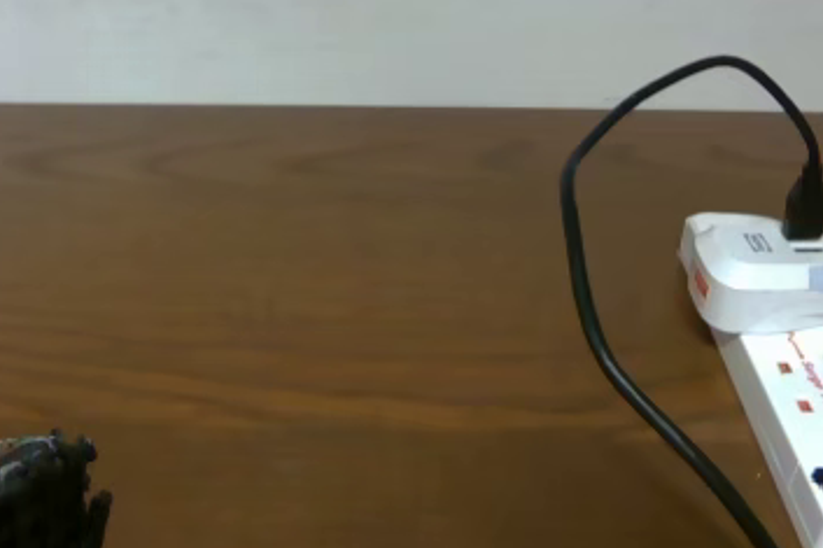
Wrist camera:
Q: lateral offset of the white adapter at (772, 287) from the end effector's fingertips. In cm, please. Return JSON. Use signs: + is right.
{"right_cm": 14.1}
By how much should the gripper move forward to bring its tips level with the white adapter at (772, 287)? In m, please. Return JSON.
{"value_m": 0.215}
